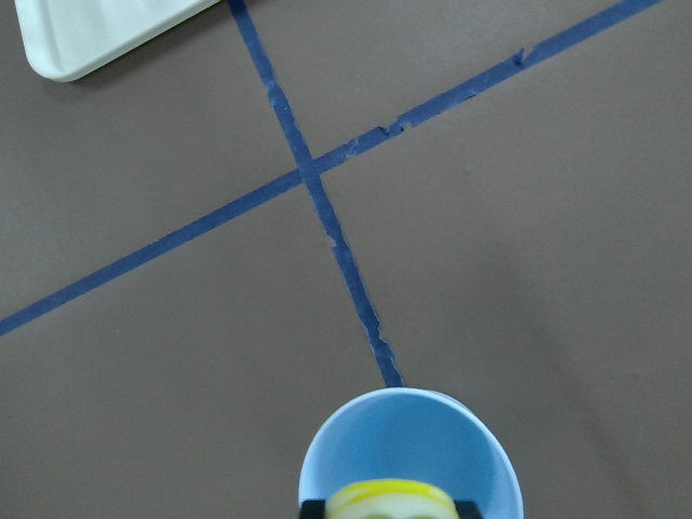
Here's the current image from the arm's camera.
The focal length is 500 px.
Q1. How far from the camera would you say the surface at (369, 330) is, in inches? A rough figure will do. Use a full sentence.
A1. The surface at (369, 330) has a depth from the camera of 11 inches.

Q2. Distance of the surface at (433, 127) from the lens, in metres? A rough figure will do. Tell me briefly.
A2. The depth of the surface at (433, 127) is 0.27 metres.

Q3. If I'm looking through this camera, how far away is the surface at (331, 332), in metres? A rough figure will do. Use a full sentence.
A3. Relative to the camera, the surface at (331, 332) sits at a depth of 0.27 metres.

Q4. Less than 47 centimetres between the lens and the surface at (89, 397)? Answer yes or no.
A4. Yes.

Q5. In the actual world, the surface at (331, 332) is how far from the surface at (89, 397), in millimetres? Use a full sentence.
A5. The vector from the surface at (331, 332) to the surface at (89, 397) has a length of 162 millimetres.

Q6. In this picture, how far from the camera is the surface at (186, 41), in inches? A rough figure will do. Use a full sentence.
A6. The surface at (186, 41) lies at roughly 13 inches from the camera.

